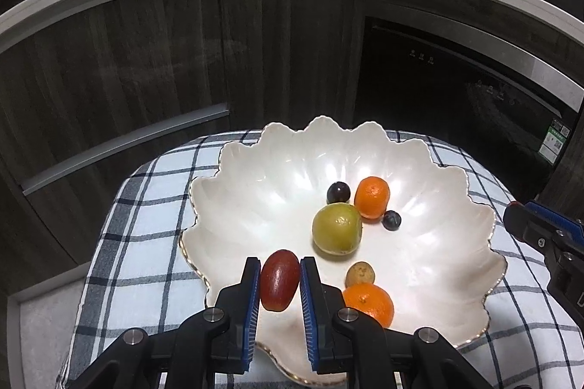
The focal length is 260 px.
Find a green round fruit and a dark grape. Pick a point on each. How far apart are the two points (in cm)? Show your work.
Green round fruit: pixel (336, 228), depth ≈ 21.9 cm
Dark grape: pixel (338, 191), depth ≈ 27.8 cm
Offset in the image plane ≈ 3.6 cm
Depth offset = 27.8 - 21.9 = 5.9 cm
Total distance = √(offset in the image plane² + depth offset²) = √(3.6² + 5.9²) = 6.9 cm
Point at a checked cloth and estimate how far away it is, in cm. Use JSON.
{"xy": [140, 282], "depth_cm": 22.2}
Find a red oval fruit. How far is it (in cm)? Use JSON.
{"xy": [279, 280], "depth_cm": 10.9}
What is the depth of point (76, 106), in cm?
41.7
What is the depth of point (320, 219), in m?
0.228
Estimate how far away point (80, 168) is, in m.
0.499
